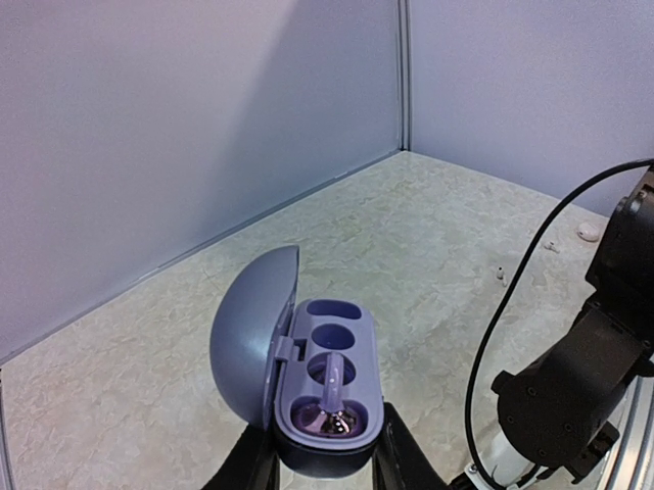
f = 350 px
[INFO] pixel (x=28, y=247) depth estimate: 42cm.
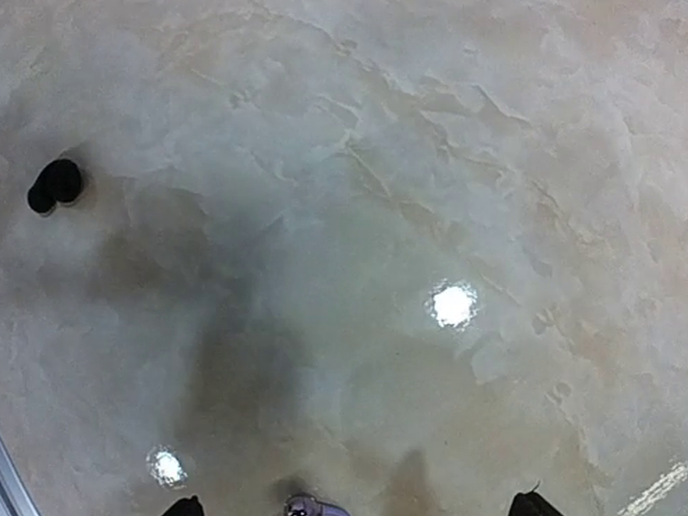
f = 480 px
[INFO] pixel (x=91, y=142) depth estimate: 19cm.
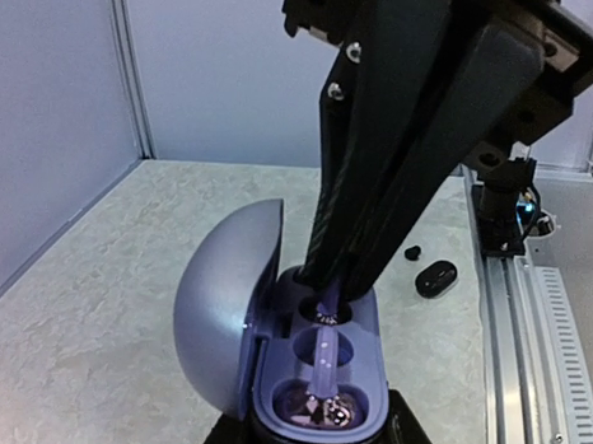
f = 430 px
[INFO] pixel (x=99, y=424) depth estimate: 41cm.
